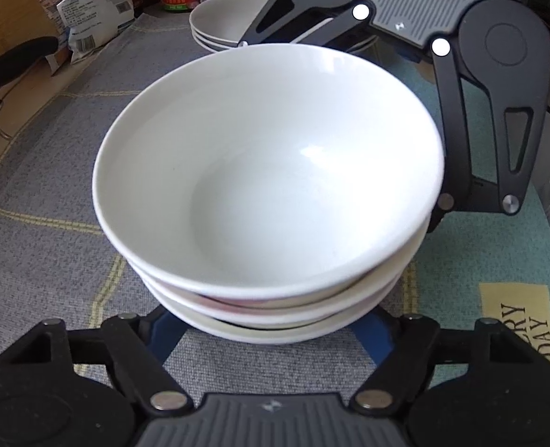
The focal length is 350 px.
pixel (400,199) distance from lens = 109 mm.
pixel (539,241) distance from lens = 180 mm.
pixel (46,385) distance from lens = 56 mm.
